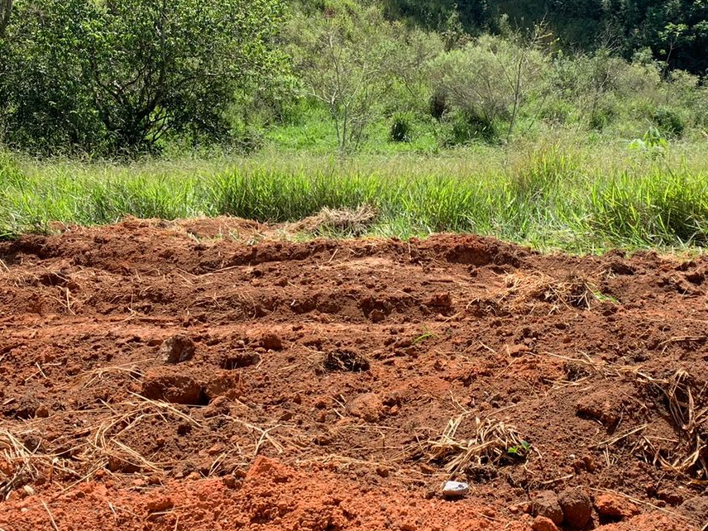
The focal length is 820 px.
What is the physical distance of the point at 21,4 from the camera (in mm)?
13444

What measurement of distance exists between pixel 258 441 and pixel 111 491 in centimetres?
48

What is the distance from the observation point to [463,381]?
3.12m

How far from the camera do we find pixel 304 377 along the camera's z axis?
3285 millimetres

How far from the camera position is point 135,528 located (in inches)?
98.3

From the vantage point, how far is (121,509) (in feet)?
8.45

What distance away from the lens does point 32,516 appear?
2.58 meters

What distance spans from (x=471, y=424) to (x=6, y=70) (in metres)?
12.6

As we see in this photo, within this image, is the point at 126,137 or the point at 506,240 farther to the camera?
the point at 126,137

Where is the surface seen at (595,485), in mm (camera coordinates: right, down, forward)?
(739, 672, 2476)

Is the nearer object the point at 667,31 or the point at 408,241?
the point at 408,241

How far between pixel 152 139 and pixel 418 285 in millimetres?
10886

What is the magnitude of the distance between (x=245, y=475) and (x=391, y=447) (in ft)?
1.58

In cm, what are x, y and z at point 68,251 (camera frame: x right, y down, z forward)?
(-169, -9, 513)

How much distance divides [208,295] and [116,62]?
10304mm

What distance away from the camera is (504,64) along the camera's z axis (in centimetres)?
1910

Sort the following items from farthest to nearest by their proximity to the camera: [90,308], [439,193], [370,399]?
[439,193] > [90,308] > [370,399]

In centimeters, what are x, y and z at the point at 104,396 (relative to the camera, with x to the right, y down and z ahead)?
(-93, 49, 325)

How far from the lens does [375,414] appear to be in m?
2.98

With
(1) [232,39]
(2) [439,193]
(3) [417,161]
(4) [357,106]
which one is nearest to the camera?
(2) [439,193]

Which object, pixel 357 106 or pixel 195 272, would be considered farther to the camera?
pixel 357 106

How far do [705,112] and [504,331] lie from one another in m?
18.6

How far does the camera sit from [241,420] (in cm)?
300
